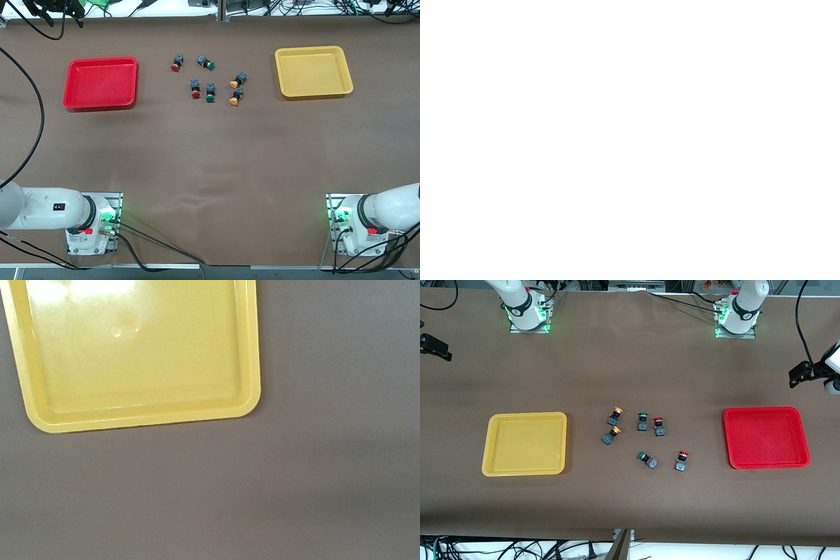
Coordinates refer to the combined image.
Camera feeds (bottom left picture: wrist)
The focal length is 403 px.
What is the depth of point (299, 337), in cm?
56.6
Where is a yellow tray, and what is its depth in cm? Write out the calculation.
Position in the image: (246, 406)
Opposite edges: (10, 333), (258, 311)
Span in pixels = √((258 - 10)² + (333 - 311)²) = 249 px
Actual span ≈ 33.8 cm
Depth = focal length × actual span / span in pixels = 403 × 33.8 / 249 = 54.7 cm
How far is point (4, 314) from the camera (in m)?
0.56
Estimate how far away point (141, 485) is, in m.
0.63
